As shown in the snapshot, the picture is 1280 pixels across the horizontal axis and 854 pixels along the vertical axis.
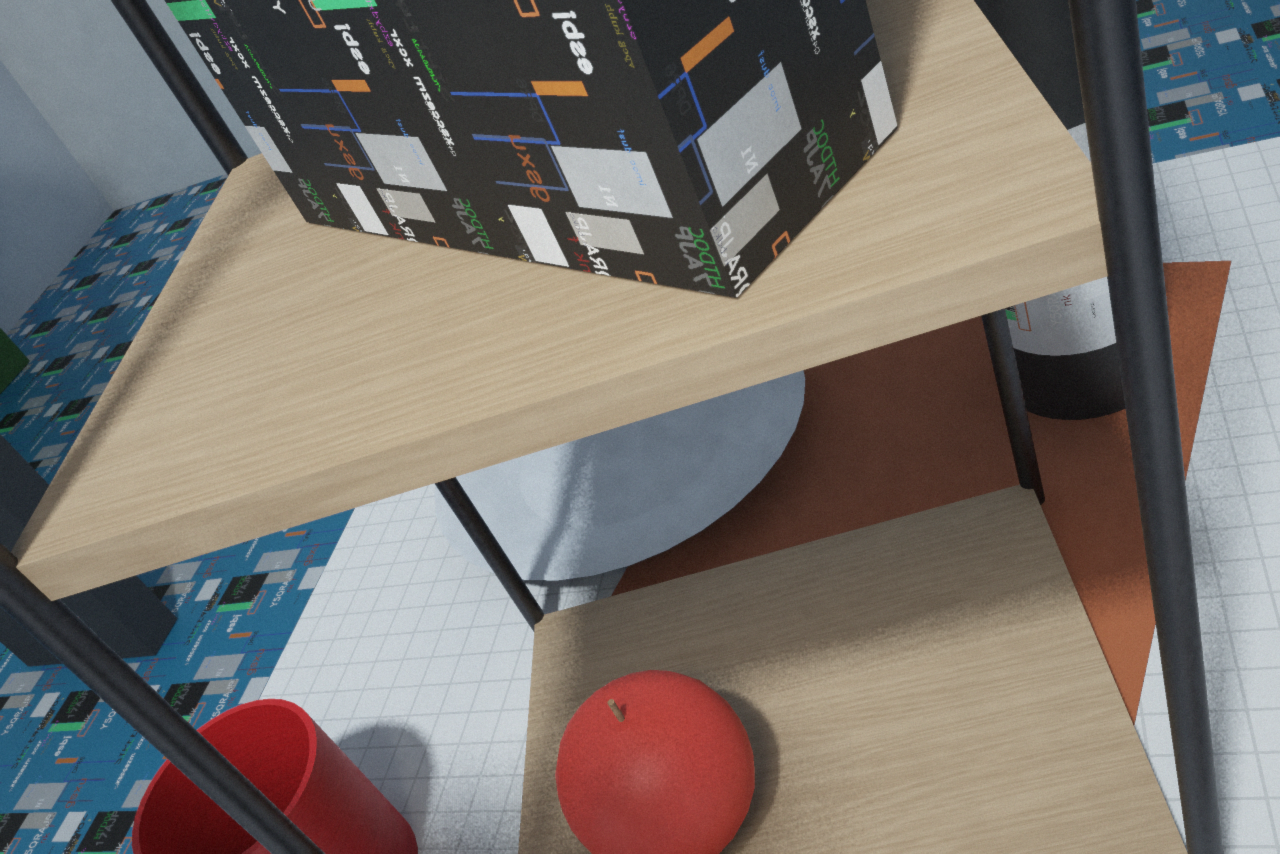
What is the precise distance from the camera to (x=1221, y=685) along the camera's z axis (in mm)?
411

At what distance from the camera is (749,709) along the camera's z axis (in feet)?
1.52

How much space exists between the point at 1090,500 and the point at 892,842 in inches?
7.18

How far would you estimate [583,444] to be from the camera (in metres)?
0.65

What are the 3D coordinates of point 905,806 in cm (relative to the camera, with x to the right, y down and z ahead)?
(9.5, 13.6, 40.7)

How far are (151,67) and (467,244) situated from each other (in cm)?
348.3

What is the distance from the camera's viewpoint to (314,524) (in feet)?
6.32

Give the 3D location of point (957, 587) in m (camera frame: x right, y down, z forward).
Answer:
(0.131, 0.066, 0.470)

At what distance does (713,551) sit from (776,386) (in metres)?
0.11

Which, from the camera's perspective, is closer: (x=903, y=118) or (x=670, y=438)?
(x=903, y=118)

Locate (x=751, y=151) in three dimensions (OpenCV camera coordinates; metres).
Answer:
(0.021, -0.051, 0.212)

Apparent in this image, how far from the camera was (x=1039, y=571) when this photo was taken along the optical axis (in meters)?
0.46

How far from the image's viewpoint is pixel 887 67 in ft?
0.88

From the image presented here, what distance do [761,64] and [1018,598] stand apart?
1.015ft

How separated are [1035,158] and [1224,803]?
26.9 centimetres

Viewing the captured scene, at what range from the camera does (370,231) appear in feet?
1.00

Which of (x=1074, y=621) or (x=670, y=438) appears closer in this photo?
(x=1074, y=621)

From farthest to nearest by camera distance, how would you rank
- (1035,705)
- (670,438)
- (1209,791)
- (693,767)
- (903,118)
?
(670,438)
(1035,705)
(693,767)
(1209,791)
(903,118)

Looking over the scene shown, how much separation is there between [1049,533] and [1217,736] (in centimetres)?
10.4

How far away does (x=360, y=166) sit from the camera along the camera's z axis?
0.28m

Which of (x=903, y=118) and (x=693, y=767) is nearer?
(x=903, y=118)

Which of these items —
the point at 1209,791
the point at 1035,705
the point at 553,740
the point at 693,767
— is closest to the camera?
the point at 1209,791

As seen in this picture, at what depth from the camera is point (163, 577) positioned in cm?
197.5
